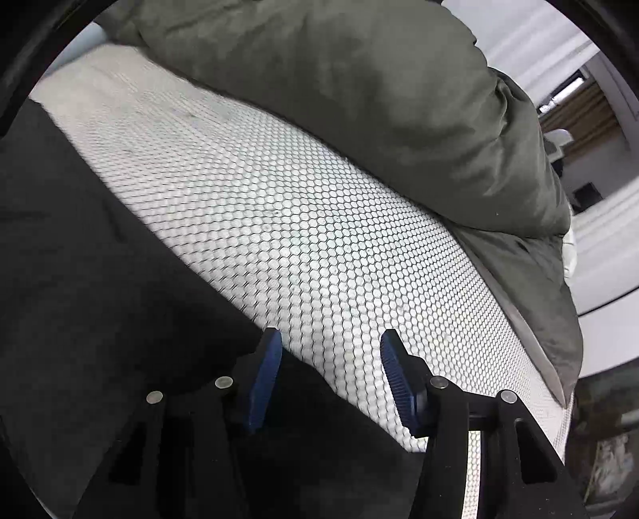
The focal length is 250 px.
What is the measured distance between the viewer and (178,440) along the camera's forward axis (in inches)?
2.02

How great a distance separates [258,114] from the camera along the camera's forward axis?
0.281 m

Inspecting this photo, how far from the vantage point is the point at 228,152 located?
231mm

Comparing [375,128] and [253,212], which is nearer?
[253,212]

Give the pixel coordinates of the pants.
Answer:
(100, 280)

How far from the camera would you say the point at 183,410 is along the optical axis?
61 mm

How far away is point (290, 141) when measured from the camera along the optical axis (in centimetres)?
27.8

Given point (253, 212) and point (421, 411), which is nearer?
point (421, 411)

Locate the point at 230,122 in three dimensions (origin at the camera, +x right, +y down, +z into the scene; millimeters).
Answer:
(-128, -190, 255)

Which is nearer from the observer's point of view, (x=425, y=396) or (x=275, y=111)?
(x=425, y=396)

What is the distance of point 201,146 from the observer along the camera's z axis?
21.8 cm

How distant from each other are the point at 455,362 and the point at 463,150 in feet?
0.857

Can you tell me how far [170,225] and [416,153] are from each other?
288mm

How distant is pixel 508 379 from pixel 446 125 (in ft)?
1.221

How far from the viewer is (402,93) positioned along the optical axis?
8.80 inches

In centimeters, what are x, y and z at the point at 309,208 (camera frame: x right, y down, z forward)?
(-2.1, -6.3, 24.4)

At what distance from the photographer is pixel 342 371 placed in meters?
0.191

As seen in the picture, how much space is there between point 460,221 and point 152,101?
504 millimetres
